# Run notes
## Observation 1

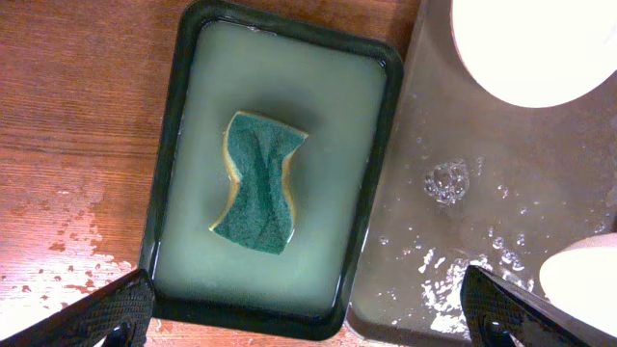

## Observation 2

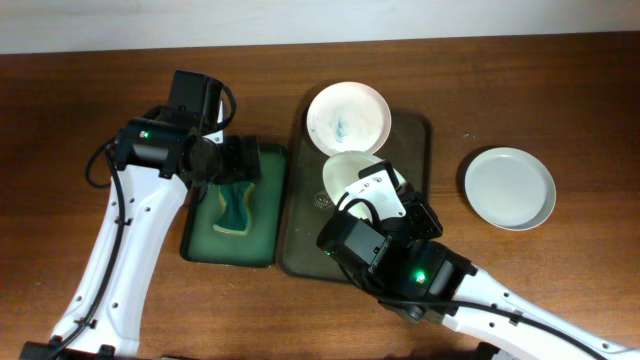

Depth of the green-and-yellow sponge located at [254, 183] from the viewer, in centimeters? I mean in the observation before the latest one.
27.5 centimetres.

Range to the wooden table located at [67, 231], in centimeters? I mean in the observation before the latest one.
28.9 centimetres.

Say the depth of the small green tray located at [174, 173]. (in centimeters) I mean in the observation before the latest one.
29.1 centimetres.

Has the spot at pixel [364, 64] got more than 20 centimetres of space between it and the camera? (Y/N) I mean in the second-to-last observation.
Y.

